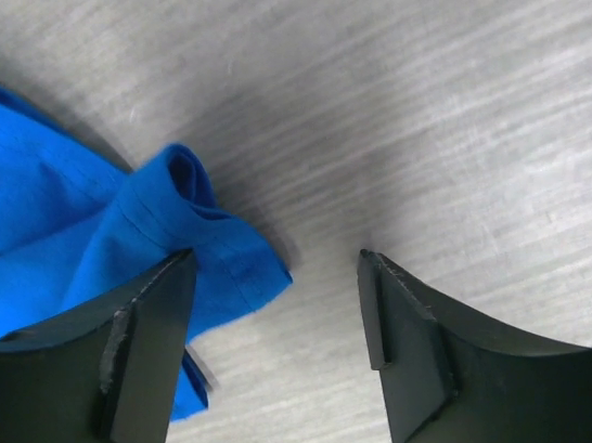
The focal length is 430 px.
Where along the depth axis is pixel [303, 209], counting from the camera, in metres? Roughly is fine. The camera is 0.15 m from pixel [303, 209].
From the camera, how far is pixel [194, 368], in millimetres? 176 mm.
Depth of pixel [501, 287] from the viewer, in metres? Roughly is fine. It's 0.15 m away.
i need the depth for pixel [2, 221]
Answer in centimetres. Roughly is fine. Maybe 15 cm.
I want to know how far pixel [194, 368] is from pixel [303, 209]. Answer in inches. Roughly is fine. About 3 in.
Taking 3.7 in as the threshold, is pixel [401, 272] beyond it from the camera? yes
